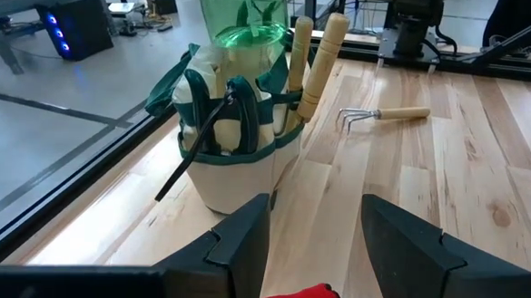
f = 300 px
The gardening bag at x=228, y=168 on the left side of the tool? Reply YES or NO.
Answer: YES
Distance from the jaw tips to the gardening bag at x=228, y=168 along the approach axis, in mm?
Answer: 137 millimetres
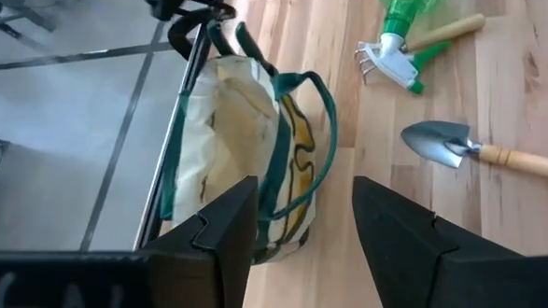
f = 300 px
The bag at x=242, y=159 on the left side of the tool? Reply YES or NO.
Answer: YES
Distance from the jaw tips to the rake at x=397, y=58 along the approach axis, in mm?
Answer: 275 millimetres
